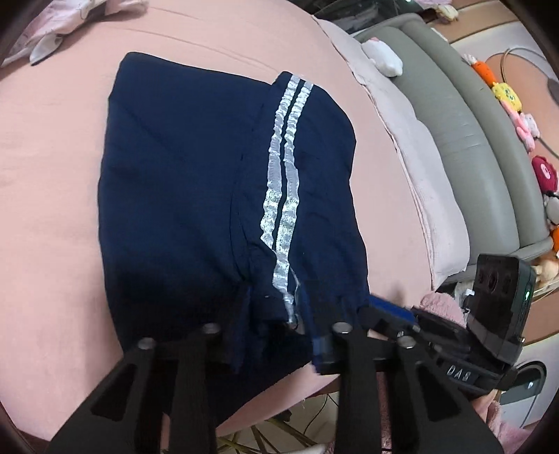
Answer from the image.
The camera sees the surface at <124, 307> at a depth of 3.1 inches.
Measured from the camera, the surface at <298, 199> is 5.9 inches away.
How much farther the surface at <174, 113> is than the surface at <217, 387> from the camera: 1.1 inches.
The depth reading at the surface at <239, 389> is 3.8 inches.
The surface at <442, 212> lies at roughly 18.2 inches from the camera.
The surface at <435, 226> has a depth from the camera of 16.6 inches.
